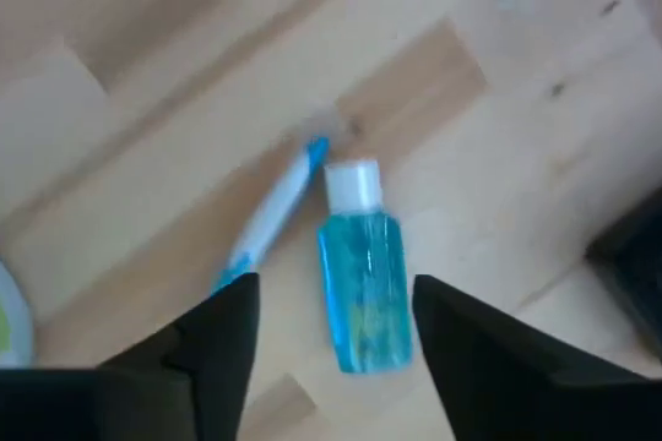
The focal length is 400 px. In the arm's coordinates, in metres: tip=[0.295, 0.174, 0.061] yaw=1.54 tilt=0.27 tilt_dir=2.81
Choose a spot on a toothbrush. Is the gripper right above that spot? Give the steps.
Toothbrush: pixel (276, 208)
Where the gripper would land: (310, 245)
Error right in the image ~ -0.015 m
Error up in the image ~ 0.018 m
Image right, in the arm's axes = (cos(yaw), sin(yaw)) = (cos(1.54), sin(1.54)) = (0.031, 1.000)
Image up, in the arm's axes = (-sin(yaw), cos(yaw)) = (-1.000, 0.031)
Move = error right * image right + error up * image up = -0.015 * (0.031, 1.000) + 0.018 * (-1.000, 0.031) = (-0.018, -0.014) m
Goal = tip + move = (0.295, 0.174) + (-0.018, -0.014) = (0.277, 0.160) m
Length of the move = sqrt((-0.018)**2 + (-0.014)**2) = 0.023 m
Lined up (within 0.02 m)? 0.023 >= 0.02, so no
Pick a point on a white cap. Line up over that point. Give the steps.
White cap: pixel (354, 195)
Where the gripper would land: (310, 245)
Error right in the image ~ 0.016 m
Error up in the image ~ 0.024 m
Image right, in the arm's axes = (cos(yaw), sin(yaw)) = (cos(1.54), sin(1.54)) = (0.031, 1.000)
Image up, in the arm's axes = (-sin(yaw), cos(yaw)) = (-1.000, 0.031)
Move = error right * image right + error up * image up = 0.016 * (0.031, 1.000) + 0.024 * (-1.000, 0.031) = (-0.024, 0.017) m
Goal = tip + move = (0.295, 0.174) + (-0.024, 0.017) = (0.271, 0.191) m
Length of the move = sqrt((-0.024)**2 + 0.017**2) = 0.029 m
Lined up before moving (within 0.02 m)? 0.029 >= 0.02, so no
